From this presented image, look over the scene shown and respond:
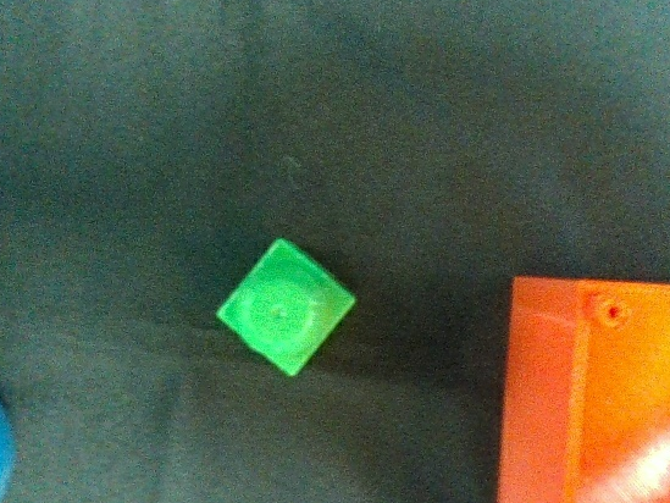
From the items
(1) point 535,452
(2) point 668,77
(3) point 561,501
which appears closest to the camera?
(3) point 561,501

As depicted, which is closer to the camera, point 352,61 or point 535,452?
point 535,452

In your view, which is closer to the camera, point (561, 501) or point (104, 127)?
point (561, 501)

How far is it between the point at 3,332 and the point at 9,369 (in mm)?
13

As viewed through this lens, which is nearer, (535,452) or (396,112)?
(535,452)

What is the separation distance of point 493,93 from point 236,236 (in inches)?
4.16

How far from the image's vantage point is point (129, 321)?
269 mm

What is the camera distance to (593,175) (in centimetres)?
26.4

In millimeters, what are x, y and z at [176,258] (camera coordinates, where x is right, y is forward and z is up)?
(-57, 269, -2)

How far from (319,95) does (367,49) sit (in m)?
0.024

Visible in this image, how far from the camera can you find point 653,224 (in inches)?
10.35

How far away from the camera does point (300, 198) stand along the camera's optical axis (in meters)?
0.268

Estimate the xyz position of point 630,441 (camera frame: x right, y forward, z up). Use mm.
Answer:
(104, 259, -67)

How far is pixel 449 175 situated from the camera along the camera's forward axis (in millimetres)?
266

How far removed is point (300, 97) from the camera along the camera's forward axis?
0.269m

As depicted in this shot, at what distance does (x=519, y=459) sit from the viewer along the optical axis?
9.27 inches

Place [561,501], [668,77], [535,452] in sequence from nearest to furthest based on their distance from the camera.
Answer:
[561,501] → [535,452] → [668,77]

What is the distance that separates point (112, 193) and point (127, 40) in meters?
0.055

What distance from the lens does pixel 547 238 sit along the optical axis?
0.264 metres

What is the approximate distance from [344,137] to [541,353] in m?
0.105

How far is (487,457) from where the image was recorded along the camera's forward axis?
263mm

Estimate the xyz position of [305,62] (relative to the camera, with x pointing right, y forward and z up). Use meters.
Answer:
(-0.010, 0.269, 0.068)

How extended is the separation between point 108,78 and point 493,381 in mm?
176
